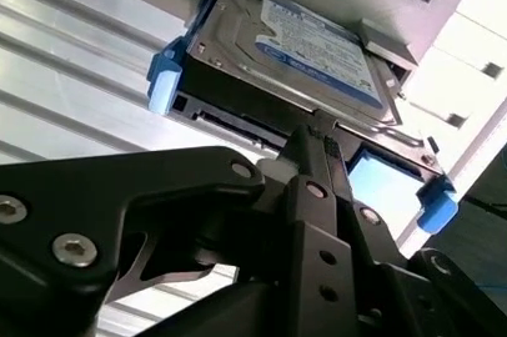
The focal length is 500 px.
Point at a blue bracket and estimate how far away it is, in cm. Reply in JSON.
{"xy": [437, 196], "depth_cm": 18.0}
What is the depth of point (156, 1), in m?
0.295
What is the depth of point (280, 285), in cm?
9.2
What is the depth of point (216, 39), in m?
0.178
